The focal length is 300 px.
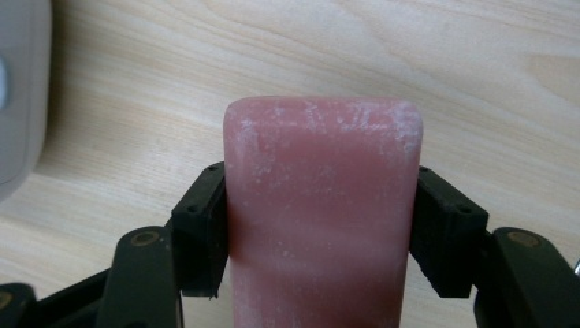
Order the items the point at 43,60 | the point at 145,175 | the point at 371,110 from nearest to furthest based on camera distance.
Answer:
the point at 371,110 → the point at 43,60 → the point at 145,175

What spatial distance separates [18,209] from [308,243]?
0.179m

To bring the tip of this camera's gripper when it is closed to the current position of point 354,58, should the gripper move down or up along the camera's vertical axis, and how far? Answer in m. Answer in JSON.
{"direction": "up", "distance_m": 0.053}

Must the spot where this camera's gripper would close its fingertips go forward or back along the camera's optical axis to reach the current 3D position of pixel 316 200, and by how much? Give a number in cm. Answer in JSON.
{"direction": "back", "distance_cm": 3.7}

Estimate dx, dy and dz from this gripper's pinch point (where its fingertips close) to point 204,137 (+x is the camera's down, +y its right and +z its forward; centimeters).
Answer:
(-1.9, -5.0, 3.2)

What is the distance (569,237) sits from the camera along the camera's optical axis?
5.30 inches

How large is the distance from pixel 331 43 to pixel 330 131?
74 mm

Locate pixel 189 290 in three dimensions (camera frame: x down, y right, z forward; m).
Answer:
(0.032, -0.025, 0.074)

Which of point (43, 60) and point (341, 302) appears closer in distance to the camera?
point (341, 302)

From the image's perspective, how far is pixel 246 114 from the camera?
0.073 metres

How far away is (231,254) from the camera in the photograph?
3.31 inches

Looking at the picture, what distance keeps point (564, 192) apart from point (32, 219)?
0.881 feet

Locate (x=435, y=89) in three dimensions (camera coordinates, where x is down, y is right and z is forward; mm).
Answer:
(-32, 63, 128)

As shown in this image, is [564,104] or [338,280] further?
[564,104]

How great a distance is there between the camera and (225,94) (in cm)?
13.9

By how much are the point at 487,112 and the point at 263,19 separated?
10.6 centimetres

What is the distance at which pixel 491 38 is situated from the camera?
122 mm

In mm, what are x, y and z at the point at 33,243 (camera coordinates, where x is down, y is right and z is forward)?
(46, -146, 168)

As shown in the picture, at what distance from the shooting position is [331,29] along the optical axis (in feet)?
0.421

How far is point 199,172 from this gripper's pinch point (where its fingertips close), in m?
0.065

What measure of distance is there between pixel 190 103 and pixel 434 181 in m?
0.110

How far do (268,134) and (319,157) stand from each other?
1.3 centimetres

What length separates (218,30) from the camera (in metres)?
0.133

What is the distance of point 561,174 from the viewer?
0.129m

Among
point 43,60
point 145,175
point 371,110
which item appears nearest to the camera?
point 371,110

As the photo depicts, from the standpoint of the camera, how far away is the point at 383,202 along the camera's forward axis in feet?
0.244

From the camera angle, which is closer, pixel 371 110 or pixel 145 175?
pixel 371 110
